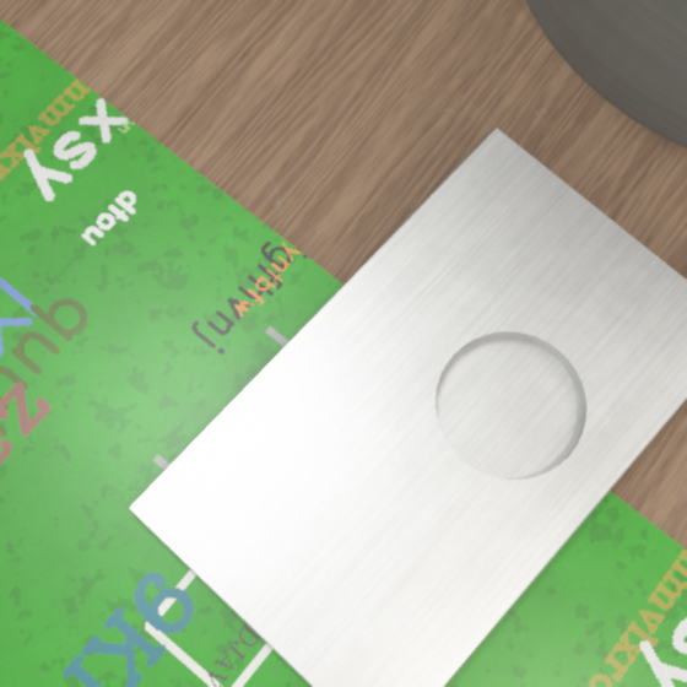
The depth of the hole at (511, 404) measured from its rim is 0.8 centimetres.
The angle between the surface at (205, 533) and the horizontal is 0 degrees.
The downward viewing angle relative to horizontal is 74 degrees.
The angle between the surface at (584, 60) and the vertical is 5 degrees.
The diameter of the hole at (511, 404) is 5.4 centimetres.
